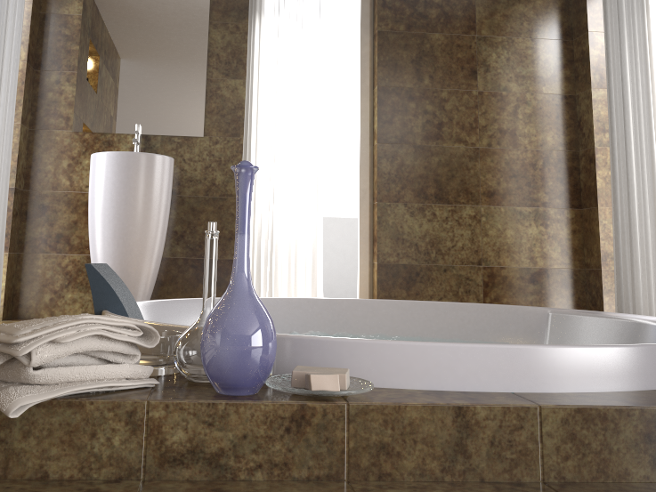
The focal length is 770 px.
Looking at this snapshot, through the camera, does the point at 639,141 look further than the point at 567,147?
No

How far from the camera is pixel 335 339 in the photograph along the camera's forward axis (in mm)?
1558

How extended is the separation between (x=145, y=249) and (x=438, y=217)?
1.75 metres

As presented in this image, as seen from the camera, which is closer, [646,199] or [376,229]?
[646,199]

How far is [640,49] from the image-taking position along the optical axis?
159 inches

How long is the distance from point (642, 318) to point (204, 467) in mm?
1707

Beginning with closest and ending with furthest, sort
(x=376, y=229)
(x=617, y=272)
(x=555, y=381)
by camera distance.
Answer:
(x=555, y=381) → (x=617, y=272) → (x=376, y=229)

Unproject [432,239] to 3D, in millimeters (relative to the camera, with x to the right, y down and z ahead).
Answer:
(617, -46, 4701)

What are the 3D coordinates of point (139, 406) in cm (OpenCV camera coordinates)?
(-31, 26, 132)

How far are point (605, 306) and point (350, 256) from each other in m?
2.96

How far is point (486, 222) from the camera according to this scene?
4756mm

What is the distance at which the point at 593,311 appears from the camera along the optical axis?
2.87 m

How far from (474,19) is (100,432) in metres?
4.09

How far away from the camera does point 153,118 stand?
446 centimetres

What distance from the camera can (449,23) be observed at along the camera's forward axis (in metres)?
4.75

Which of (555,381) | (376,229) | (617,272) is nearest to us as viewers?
(555,381)

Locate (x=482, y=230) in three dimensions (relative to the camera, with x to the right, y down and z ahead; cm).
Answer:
(93, -10, 475)

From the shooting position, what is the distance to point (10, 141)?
379 centimetres

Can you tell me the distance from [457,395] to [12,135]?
307 centimetres

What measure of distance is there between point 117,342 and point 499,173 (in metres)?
3.72

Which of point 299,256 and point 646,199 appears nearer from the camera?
point 646,199

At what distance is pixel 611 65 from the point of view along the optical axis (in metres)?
4.36

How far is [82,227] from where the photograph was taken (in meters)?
4.40
